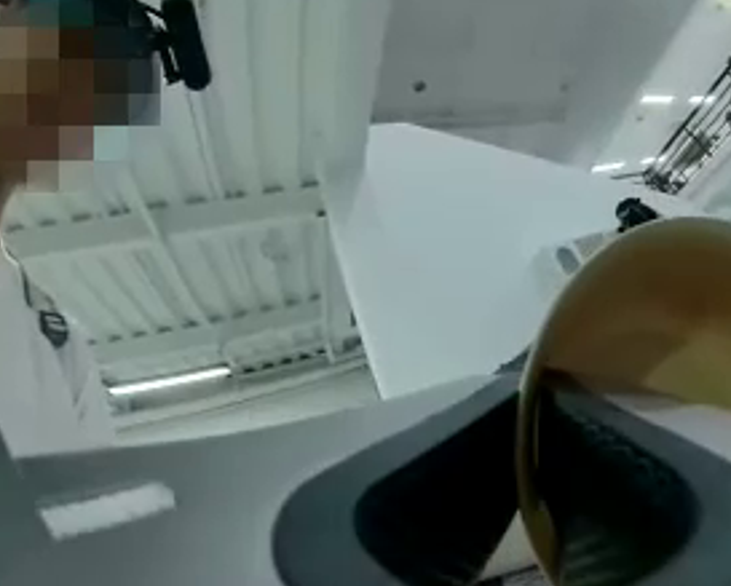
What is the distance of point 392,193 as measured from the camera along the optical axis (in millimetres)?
3308

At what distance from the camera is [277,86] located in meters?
2.02

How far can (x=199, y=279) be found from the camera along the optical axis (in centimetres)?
350.4

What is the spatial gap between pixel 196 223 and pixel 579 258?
9.077 feet

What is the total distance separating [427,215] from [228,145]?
158.9 cm

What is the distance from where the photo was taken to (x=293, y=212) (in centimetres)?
276.7

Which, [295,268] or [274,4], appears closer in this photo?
[274,4]

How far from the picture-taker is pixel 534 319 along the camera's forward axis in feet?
9.71

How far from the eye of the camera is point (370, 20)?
4.910ft

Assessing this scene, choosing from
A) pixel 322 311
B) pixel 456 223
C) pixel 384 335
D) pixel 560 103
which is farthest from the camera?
pixel 560 103

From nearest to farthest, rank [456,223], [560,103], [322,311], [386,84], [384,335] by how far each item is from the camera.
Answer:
[384,335], [456,223], [322,311], [386,84], [560,103]

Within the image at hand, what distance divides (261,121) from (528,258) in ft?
7.46

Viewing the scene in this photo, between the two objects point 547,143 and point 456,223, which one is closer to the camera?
point 456,223

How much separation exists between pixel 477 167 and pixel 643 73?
18.072ft

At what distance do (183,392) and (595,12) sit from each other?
321.48 inches

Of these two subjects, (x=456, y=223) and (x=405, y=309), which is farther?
(x=456, y=223)

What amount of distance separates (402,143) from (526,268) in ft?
5.31

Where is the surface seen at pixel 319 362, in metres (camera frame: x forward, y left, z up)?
(5.697, 0.594, -0.895)

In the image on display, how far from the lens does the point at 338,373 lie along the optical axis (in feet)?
18.73

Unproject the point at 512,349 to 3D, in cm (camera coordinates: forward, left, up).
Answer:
(282.8, -100.5, -43.3)

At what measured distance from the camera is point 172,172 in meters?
2.42

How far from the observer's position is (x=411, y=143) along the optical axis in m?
3.65

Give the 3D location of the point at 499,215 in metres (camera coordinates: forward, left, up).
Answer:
(3.392, -1.135, 0.656)
